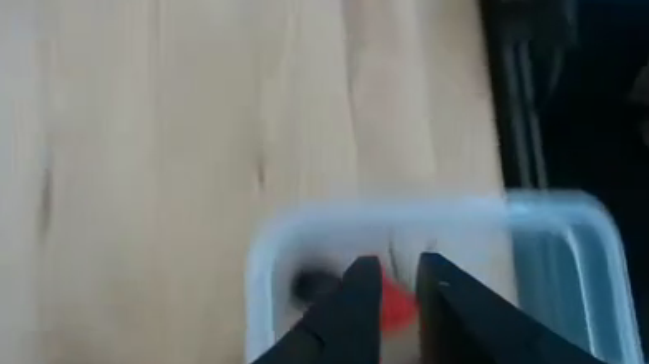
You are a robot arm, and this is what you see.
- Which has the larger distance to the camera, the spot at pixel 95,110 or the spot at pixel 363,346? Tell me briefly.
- The farther one is the spot at pixel 95,110.
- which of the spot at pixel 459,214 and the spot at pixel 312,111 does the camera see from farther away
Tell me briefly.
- That's the spot at pixel 312,111.
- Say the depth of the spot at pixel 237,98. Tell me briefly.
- Roughly 9.8 inches.
